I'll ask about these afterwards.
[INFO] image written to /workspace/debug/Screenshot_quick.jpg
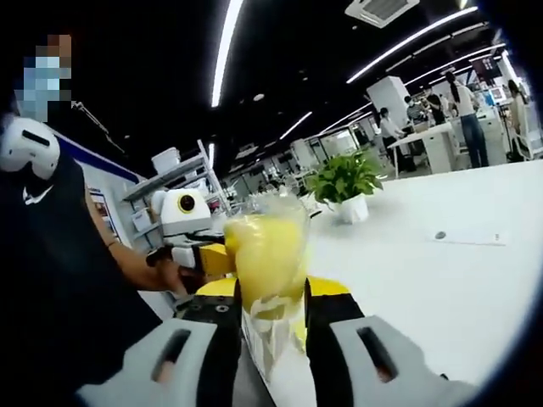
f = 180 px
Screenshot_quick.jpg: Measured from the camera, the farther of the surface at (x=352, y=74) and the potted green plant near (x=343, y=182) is the surface at (x=352, y=74).
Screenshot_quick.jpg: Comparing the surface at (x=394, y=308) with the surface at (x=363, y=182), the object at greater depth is the surface at (x=363, y=182).
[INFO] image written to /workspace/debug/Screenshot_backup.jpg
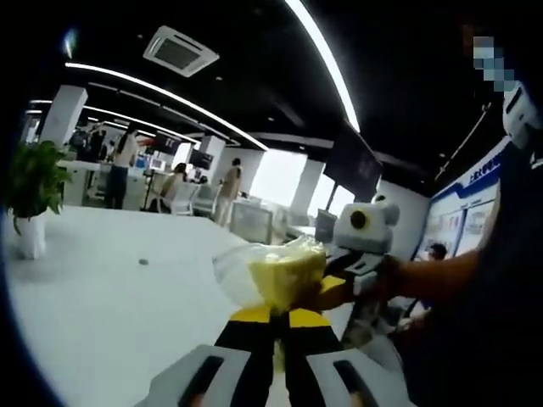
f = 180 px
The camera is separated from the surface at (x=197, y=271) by 0.6 metres.
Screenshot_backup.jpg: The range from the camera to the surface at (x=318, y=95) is 2.2 metres.
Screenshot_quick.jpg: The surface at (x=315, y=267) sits 0.6 metres from the camera.
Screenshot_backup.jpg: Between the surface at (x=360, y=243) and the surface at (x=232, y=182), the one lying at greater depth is the surface at (x=232, y=182).
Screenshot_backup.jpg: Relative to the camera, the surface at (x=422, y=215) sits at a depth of 3.1 metres.
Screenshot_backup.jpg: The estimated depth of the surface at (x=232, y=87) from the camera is 2.4 metres.
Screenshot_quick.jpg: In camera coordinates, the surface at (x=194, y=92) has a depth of 2.2 metres.
